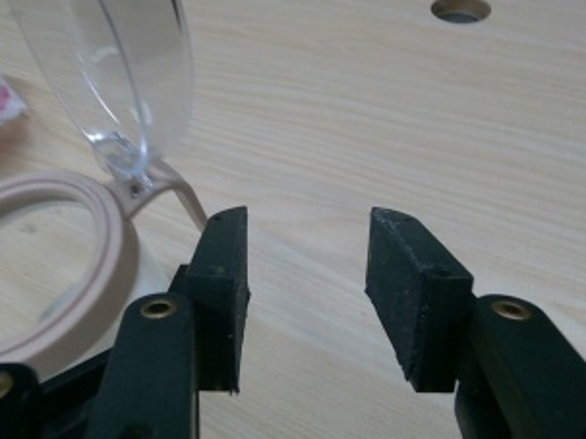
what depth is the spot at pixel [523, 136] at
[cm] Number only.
27.9
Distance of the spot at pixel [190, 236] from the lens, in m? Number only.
0.250
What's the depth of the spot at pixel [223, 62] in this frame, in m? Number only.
0.353
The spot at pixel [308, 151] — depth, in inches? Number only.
11.2
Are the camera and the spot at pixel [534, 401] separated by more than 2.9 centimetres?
yes
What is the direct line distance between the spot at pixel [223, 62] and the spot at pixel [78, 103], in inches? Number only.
9.0
